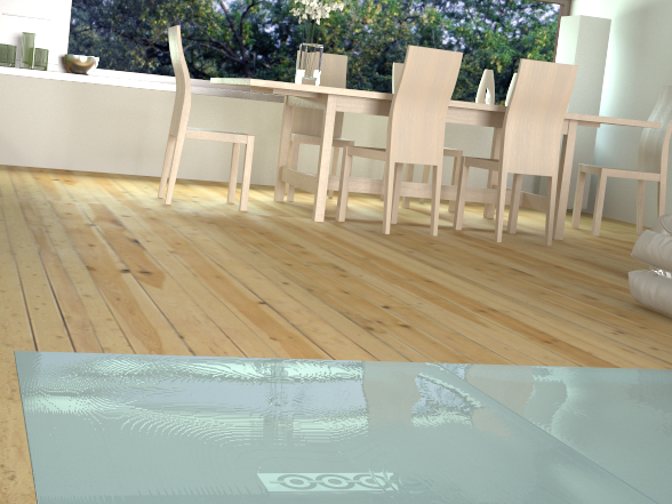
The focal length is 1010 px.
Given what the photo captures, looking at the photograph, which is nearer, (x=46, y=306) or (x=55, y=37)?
(x=46, y=306)

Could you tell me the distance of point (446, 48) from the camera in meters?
8.50

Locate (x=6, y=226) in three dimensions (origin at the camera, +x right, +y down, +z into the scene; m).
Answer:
(-1.41, -0.10, 4.24)

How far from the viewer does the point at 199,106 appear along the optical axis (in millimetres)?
7428

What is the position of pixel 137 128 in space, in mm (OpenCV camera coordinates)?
(-1451, -902, 7299)

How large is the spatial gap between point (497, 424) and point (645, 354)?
43.0 inches

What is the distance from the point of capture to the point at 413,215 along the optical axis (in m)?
6.67

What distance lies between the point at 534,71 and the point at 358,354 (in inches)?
128

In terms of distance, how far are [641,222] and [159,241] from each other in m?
3.92

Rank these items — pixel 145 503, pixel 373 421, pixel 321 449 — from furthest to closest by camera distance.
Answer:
pixel 373 421, pixel 321 449, pixel 145 503

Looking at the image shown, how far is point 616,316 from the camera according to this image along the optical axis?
151 inches

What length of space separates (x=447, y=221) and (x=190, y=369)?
429cm

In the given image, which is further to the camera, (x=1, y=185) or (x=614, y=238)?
(x=614, y=238)

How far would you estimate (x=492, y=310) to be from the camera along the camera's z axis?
144 inches

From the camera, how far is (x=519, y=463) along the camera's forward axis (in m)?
2.05

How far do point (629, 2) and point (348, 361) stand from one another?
20.5 ft

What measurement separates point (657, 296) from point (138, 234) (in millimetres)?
2153

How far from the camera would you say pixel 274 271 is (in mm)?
3920

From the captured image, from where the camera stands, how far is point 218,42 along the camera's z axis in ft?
25.7

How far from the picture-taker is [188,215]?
5.34 m

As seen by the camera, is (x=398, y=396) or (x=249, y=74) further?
(x=249, y=74)

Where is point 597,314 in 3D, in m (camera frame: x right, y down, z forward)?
(0.95, 0.23, 3.81)

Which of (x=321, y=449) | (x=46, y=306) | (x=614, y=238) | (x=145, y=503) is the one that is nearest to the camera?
(x=145, y=503)
